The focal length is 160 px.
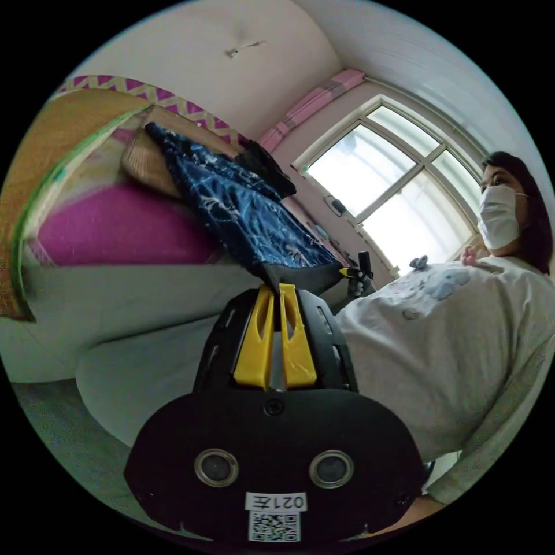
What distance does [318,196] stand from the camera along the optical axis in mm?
1535

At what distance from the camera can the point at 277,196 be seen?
0.652 metres

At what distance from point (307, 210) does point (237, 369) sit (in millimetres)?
1737

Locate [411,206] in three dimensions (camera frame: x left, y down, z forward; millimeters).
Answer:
(-1317, -759, 1206)

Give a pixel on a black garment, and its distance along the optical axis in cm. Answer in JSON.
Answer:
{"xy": [269, 167], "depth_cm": 76.3}

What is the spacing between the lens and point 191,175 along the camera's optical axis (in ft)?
0.803

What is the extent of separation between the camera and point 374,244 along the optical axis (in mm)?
1374

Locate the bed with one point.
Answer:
(115, 231)

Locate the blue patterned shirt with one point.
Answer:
(243,214)

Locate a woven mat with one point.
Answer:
[141, 161]

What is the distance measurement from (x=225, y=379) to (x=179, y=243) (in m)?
0.163

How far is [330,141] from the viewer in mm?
1477

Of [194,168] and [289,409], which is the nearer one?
[289,409]

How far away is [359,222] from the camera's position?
1.453 meters

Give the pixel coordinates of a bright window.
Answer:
(393, 196)

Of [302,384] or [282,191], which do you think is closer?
[302,384]

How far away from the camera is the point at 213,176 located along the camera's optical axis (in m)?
0.323

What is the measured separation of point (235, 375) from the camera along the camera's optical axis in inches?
2.41

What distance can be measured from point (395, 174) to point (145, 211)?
2.025 meters

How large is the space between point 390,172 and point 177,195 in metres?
1.972

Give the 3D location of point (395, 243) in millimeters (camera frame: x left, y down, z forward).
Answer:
(-1118, -372, 1335)

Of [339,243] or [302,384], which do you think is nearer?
[302,384]
